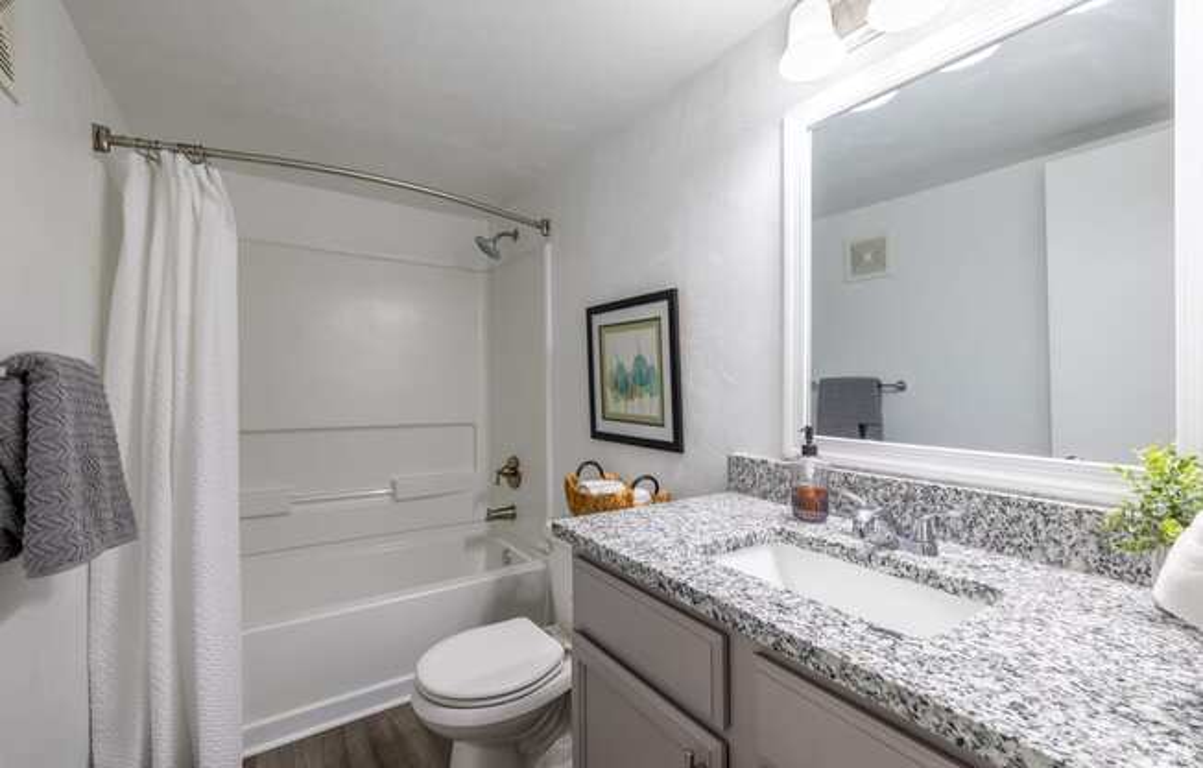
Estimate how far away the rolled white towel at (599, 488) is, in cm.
159.9
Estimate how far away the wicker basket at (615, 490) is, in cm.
157.5
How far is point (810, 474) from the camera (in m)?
1.189
